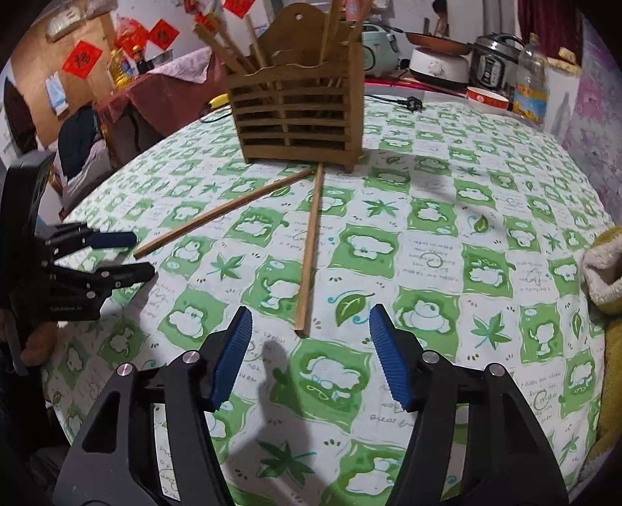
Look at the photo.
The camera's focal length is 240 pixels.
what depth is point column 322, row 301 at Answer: 14.4 cm
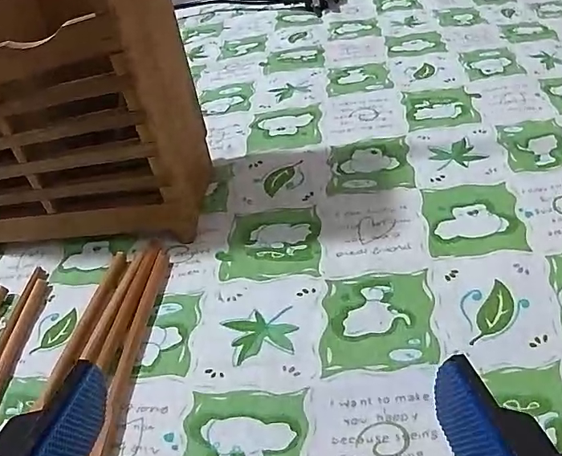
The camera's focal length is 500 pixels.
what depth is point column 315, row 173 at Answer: 25.4 cm
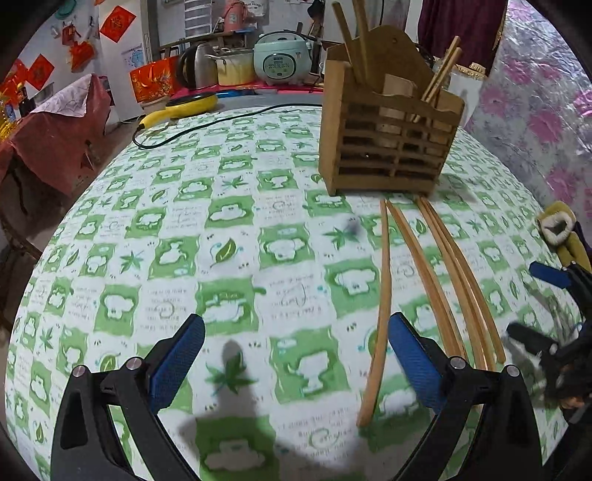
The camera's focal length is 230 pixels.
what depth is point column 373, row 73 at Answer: 18.0 cm
